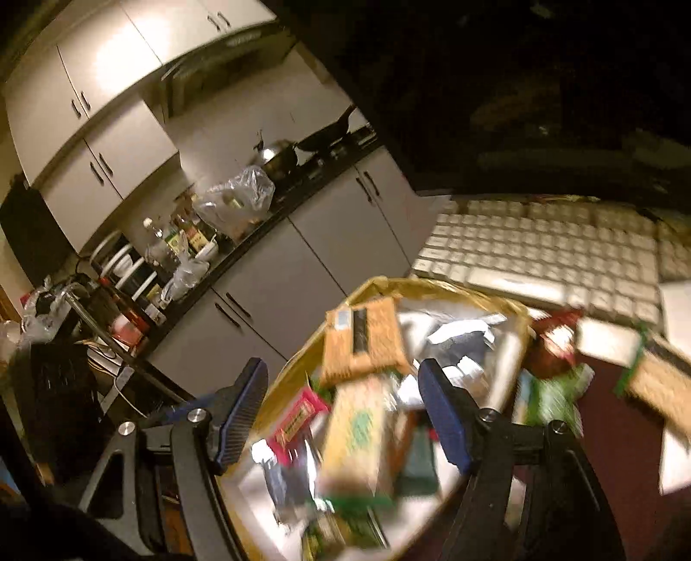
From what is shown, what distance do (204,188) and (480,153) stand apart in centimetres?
130.9

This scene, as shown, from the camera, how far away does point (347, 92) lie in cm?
27.7

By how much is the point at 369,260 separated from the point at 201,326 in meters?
0.75

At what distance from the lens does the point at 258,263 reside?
3.011 ft

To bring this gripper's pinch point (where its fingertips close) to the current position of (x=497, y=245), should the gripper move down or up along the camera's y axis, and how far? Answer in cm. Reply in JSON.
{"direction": "up", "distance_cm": 8.5}

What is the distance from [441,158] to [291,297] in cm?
81.8

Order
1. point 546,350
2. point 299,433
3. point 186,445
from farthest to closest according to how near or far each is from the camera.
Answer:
1. point 299,433
2. point 546,350
3. point 186,445

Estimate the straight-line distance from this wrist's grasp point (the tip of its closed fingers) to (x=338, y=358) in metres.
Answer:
0.09

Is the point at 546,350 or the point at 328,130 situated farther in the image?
the point at 328,130

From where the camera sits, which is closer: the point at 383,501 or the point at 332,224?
the point at 383,501

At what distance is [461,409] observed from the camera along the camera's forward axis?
75mm

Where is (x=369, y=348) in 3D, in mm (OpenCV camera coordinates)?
(21, 47, 214)

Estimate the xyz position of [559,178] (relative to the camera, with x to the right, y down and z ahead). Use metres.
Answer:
(0.232, -0.121, 0.196)

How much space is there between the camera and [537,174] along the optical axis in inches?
8.38

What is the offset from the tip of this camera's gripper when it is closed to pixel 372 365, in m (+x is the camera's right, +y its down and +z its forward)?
(0.022, 0.021, 0.070)

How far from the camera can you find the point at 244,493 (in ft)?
0.68

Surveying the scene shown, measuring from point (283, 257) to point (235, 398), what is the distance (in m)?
0.92

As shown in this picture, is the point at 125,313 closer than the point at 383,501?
No

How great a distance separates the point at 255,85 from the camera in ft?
3.71

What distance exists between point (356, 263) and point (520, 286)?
959 mm

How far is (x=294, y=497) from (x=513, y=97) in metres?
0.41

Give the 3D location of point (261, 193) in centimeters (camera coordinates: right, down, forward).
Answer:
(-28.5, -34.3, 85.7)

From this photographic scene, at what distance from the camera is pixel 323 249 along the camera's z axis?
1.05 metres

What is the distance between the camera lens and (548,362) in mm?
146

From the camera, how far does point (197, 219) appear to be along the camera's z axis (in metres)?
1.06

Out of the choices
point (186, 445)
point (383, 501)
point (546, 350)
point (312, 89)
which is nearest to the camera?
point (186, 445)

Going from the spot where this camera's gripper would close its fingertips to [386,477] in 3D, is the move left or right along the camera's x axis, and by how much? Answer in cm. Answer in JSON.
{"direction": "right", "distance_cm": 2.7}
